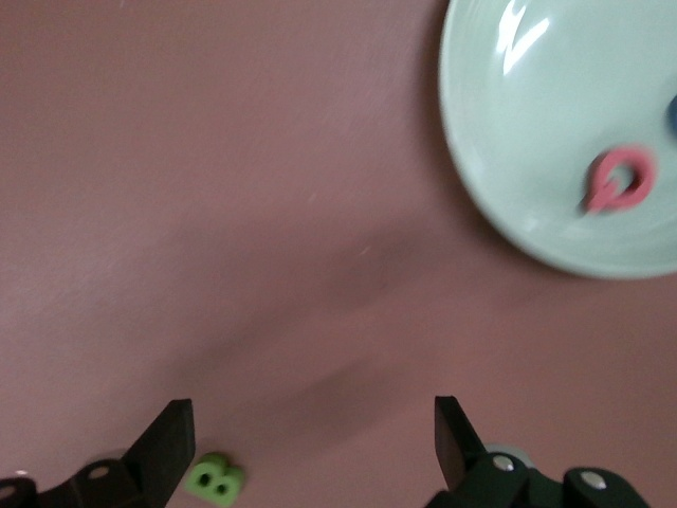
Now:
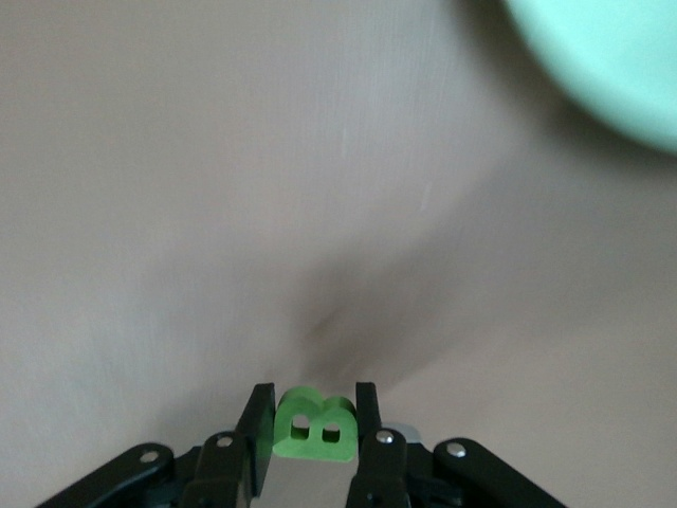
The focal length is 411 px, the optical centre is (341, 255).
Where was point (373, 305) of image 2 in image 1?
[305, 326]
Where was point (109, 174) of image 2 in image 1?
[123, 187]
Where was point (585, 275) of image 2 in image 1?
[462, 338]
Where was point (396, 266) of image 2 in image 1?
[327, 302]
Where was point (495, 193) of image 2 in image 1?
[411, 266]
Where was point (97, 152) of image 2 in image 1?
[117, 169]
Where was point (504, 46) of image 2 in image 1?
[440, 163]
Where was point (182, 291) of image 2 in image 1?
[163, 286]
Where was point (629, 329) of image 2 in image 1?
[485, 381]
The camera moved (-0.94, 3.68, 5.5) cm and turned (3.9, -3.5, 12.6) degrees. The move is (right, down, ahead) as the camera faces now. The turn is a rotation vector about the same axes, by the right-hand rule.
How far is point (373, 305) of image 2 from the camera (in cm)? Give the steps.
In image 1: (305, 326)
Lens distortion: small
With the camera's turn undone = (305, 326) rotated by (-3.9, 3.5, -12.6) degrees = (349, 358)
Parallax in y = 358 - 305 = 53 px
Pixels from centre = 358 - 255 = 103 px
Depth = (focal length * move down - pixels from centre * move ahead) / parallax = (411 * 3.68 - 103 * 5.5) / 53 = (1512.48 - 566.5) / 53 = 945.98 / 53 = 17.8 cm
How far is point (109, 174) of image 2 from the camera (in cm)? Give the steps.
In image 1: (123, 187)
Lens distortion: small
With the camera's turn undone = (123, 187) rotated by (-3.9, 3.5, -12.6) degrees = (149, 261)
Parallax in y = 261 - 174 = 87 px
Pixels from centre = 261 - 255 = 6 px
Depth = (focal length * move down - pixels from centre * move ahead) / parallax = (411 * 3.68 - 6 * 5.5) / 87 = (1512.48 - 33) / 87 = 1479.48 / 87 = 17.0 cm
